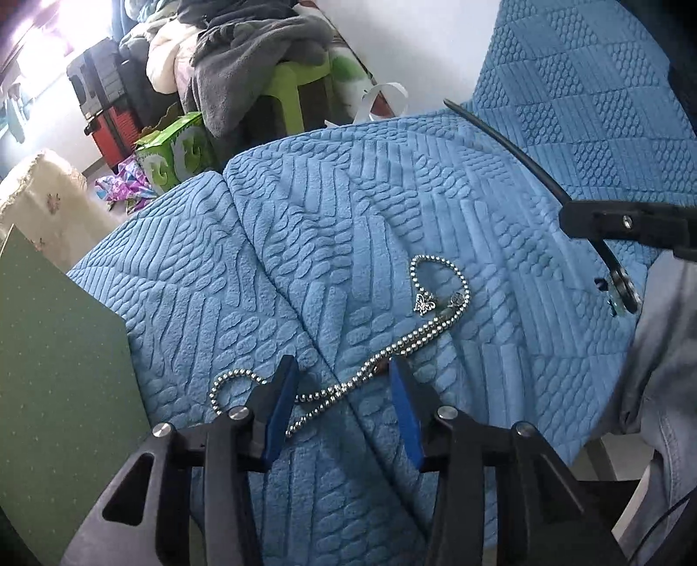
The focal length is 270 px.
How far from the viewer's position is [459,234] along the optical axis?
6.94 inches

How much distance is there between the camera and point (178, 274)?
160 millimetres

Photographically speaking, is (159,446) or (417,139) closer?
(159,446)

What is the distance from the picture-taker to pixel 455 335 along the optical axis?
0.136m

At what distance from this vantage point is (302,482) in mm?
100

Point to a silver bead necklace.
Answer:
(392, 348)

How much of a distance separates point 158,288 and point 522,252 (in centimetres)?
26.6

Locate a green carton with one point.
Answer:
(179, 153)

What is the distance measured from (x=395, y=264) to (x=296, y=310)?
6.4 cm

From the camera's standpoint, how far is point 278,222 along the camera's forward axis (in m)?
0.177

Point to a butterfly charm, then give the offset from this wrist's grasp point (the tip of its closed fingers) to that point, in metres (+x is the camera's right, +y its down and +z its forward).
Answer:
(424, 304), offset (0.045, -0.028, 0.013)

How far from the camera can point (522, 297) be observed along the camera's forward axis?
150mm

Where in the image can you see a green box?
(57, 370)

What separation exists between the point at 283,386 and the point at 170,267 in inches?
5.32

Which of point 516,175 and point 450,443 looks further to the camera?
point 516,175

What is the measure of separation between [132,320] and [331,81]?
2.359 ft

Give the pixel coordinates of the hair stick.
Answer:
(514, 144)

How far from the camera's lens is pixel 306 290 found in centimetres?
14.8

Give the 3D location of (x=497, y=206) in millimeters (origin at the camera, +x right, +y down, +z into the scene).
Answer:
(132, -74, 195)

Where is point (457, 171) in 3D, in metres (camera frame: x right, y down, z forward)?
(0.108, -0.115, 0.222)

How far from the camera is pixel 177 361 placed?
0.130 metres

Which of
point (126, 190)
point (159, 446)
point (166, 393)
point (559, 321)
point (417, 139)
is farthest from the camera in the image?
point (126, 190)

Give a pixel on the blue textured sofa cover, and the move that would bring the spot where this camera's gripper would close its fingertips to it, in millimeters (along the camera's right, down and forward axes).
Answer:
(305, 218), offset (-25, -84, 43)
